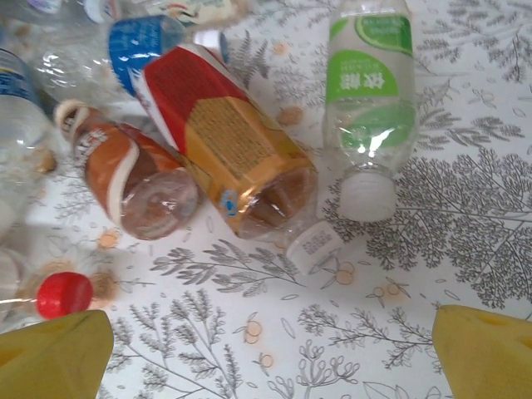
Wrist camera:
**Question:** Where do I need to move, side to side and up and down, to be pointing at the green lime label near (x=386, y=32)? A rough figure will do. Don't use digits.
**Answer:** Right eight centimetres, up eight centimetres

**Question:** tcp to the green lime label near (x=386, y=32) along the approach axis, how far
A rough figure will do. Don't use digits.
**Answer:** Seventeen centimetres

